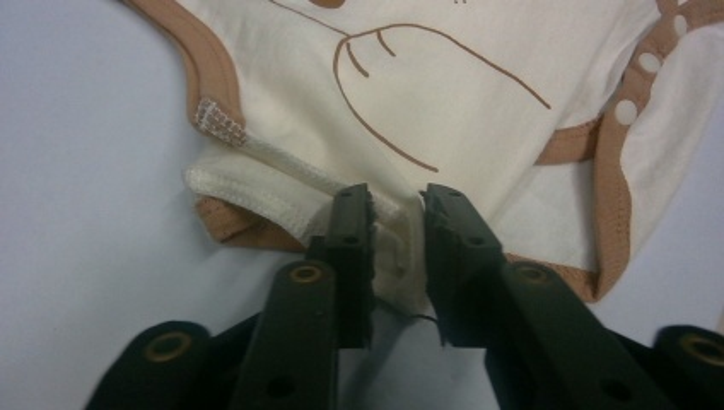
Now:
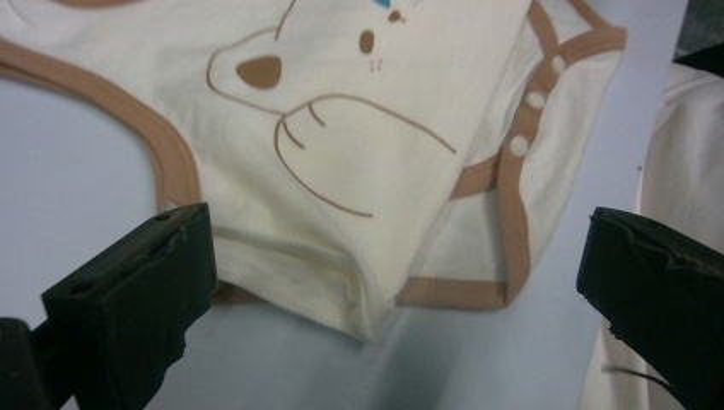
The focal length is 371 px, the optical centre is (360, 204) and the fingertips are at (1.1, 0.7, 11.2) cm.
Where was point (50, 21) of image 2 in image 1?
out of view
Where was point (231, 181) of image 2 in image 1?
[278, 103]
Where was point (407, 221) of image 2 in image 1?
[480, 181]
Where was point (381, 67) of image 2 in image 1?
[467, 0]
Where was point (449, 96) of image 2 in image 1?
[545, 45]
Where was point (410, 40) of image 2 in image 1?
out of view
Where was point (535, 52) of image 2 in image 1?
[650, 9]
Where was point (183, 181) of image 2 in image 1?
[222, 95]
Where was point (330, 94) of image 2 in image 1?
[404, 23]
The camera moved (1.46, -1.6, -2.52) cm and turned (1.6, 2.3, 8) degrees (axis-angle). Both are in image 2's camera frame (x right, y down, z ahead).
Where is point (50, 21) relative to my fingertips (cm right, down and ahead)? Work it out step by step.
Same point in image 1: out of view, so can't triangulate
Depth by eye ≈ 17.4 cm
Right of the camera ≈ -14.7 cm
Down from the camera ≈ -8.7 cm
From the fingertips = (right, down, depth) - fingertips = (-14.7, -8.7, 17.4) - (1.1, 0.7, 11.2) = (-15.8, -9.4, 6.2) cm
Would the fingertips close on that exact spot? no
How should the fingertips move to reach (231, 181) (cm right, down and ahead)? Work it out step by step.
Same point in image 1: (278, 103)
Lens distortion: small
Corrected for the turn = (278, 103) rotated by (-1.6, -2.3, -8) degrees = (250, 126)
Disparity in y = 126 - 181 = -55 px
Pixels from centre = 126 - 204 = -78 px
Depth = (focal length × move down - pixels from centre × move ahead) / disparity = (371 × (-1.6) - (-78) × (-2.52)) / (-55) = (-593.6 - 196.56) / (-55) = -790.16 / (-55) = 14.4 cm
Right of the camera = (x - centre x) × depth / focal length = (231 - 360) × 14.4 / 371 = -5.0 cm
Down from the camera = (y - centre y) × depth / focal length = (181 - 204) × 14.4 / 371 = -0.9 cm
From the fingertips = (right, down, depth) - fingertips = (-5.0, -0.9, 14.4) - (1.1, 0.7, 11.2) = (-6.1, -1.6, 3.2) cm
Would the fingertips close on that exact spot? no
